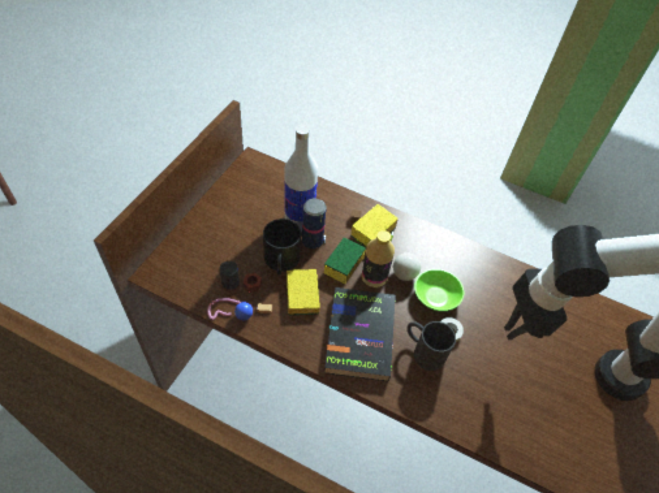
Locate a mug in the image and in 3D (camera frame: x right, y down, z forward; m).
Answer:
(436, 340), at (0.238, 0.207, 1.242)

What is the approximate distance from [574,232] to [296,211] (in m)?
0.651

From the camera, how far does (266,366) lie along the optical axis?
191.4 centimetres

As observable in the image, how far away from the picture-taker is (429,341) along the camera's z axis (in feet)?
4.118

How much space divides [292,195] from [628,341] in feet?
2.588

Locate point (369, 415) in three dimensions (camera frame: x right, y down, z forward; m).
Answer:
(0.130, 0.553, 1.830)

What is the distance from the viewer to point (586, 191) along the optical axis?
99.38 inches

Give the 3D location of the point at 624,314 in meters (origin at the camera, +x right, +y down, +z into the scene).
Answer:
(0.708, 0.162, 1.340)

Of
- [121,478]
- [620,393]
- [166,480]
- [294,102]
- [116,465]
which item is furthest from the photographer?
[294,102]

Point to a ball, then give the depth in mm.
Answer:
(406, 267), 1309 mm

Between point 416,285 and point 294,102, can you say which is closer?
point 416,285

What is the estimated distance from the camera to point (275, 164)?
5.138 feet

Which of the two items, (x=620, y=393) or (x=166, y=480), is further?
(x=620, y=393)

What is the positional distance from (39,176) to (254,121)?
93.9 cm

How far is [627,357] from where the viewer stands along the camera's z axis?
115.5 centimetres

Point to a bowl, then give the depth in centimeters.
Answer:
(439, 289), 134.4 centimeters

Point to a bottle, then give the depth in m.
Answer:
(378, 260), 1.257 m

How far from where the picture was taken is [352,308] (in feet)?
4.159

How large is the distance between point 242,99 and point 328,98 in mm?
415

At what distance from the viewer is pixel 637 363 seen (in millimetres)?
1093

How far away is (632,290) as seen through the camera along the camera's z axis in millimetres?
2207
